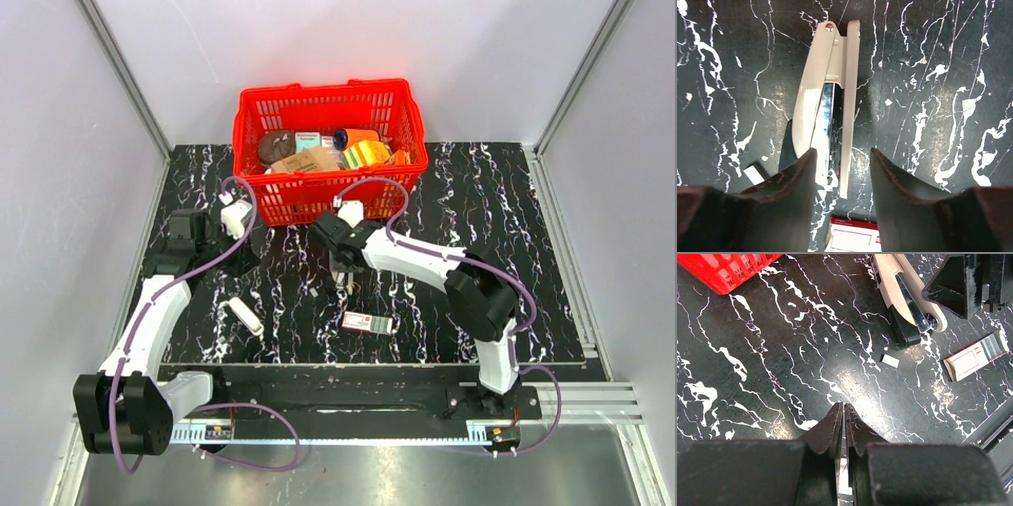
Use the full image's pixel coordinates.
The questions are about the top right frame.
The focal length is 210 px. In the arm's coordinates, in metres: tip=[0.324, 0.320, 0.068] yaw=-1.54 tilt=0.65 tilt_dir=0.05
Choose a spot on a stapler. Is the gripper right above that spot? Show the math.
Stapler: pixel (829, 89)
Going straight down, the gripper lands at: (845, 145)
Offset right in the image ≈ -0.013 m
Offset up in the image ≈ 0.045 m
Image right, in the arm's axes = (cos(yaw), sin(yaw)) = (cos(-1.54), sin(-1.54)) = (0.031, -1.000)
Image up, in the arm's axes = (-sin(yaw), cos(yaw)) = (1.000, 0.031)
Move = offset right * image right + offset up * image up = -0.013 * (0.031, -1.000) + 0.045 * (1.000, 0.031) = (0.045, 0.014) m
Target = tip + move = (0.324, 0.320) + (0.045, 0.014) = (0.369, 0.334) m
Distance to move = sqrt(0.045^2 + 0.014^2) = 0.047 m
Lined up (within 0.02 m)? 0.047 >= 0.02, so no
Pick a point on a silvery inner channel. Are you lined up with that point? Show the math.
Silvery inner channel: pixel (825, 112)
Going straight down, the gripper lands at: (845, 145)
Offset right in the image ≈ -0.016 m
Offset up in the image ≈ 0.026 m
Image right, in the arm's axes = (cos(yaw), sin(yaw)) = (cos(-1.54), sin(-1.54)) = (0.031, -1.000)
Image up, in the arm's axes = (-sin(yaw), cos(yaw)) = (1.000, 0.031)
Move = offset right * image right + offset up * image up = -0.016 * (0.031, -1.000) + 0.026 * (1.000, 0.031) = (0.026, 0.017) m
Target = tip + move = (0.324, 0.320) + (0.026, 0.017) = (0.350, 0.337) m
Distance to move = sqrt(0.026^2 + 0.017^2) = 0.031 m
Lined up (within 0.02 m)? 0.031 >= 0.02, so no
